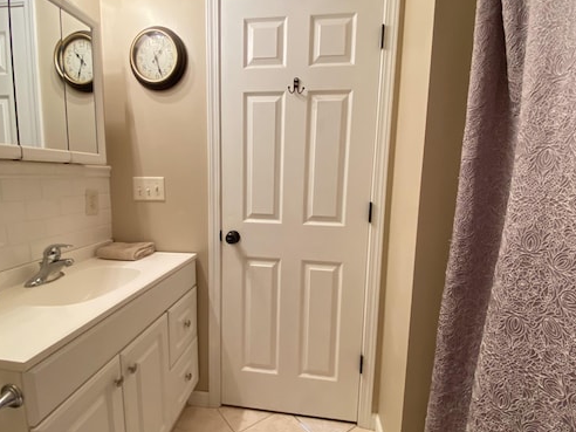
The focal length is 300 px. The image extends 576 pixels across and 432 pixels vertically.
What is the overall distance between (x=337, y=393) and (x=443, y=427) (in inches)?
26.7

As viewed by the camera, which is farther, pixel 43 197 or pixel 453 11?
pixel 43 197

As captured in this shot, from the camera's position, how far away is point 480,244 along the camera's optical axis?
87 centimetres

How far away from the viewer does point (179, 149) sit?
1.47 metres

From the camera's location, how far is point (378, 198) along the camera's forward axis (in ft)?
4.53

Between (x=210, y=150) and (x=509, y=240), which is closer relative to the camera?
(x=509, y=240)

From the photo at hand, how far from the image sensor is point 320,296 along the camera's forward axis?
4.88ft

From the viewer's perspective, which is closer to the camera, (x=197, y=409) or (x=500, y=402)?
(x=500, y=402)

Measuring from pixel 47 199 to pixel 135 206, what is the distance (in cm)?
41

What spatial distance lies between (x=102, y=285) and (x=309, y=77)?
4.03ft

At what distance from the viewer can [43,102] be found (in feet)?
3.54

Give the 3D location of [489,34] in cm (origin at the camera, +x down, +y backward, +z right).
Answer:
(-46, -79, 51)

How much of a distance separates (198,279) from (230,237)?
284 millimetres

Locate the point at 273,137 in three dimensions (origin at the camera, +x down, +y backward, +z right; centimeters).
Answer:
(-36, -141, -7)

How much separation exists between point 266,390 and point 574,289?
1.43m

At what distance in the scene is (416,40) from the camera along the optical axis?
1107 millimetres

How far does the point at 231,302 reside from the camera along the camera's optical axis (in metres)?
1.54

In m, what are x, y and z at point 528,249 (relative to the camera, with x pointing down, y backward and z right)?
(0.07, -0.66, 0.50)

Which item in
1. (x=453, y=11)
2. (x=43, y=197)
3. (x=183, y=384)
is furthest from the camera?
(x=183, y=384)

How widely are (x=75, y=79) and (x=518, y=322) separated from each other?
5.55ft

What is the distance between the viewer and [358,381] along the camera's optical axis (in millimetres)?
1527

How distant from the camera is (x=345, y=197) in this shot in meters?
1.41

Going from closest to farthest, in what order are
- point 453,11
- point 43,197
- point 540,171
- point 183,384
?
point 540,171 → point 453,11 → point 43,197 → point 183,384
